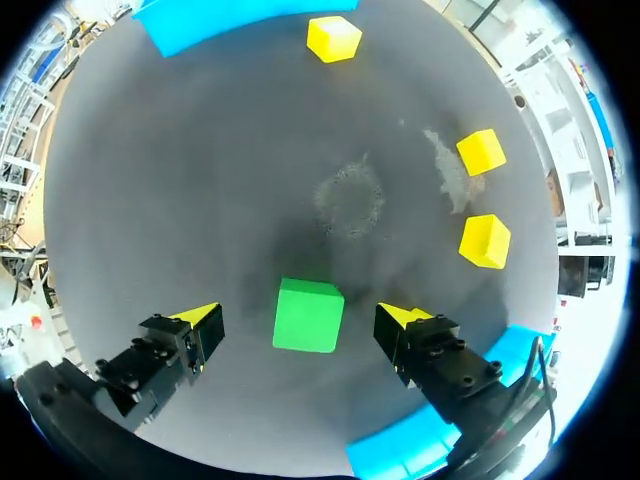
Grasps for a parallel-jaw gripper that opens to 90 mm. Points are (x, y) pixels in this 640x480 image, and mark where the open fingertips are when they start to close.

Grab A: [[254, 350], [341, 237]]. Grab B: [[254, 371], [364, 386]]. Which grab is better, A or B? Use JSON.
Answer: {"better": "A", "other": "misses"}

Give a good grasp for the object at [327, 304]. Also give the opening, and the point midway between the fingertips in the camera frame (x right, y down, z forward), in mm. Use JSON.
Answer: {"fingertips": [[258, 299], [351, 311]], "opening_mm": 51, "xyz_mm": [-1, 39, 108]}

